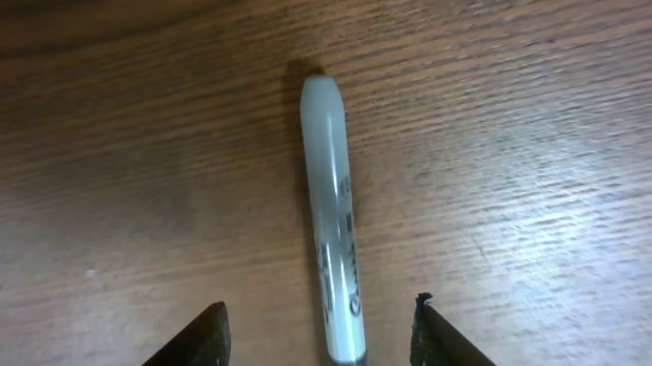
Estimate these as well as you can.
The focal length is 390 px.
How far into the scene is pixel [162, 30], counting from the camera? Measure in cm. roughly 9.7 centimetres
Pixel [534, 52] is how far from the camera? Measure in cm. roughly 9.7 centimetres
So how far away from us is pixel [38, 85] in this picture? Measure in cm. roughly 10.4 centimetres
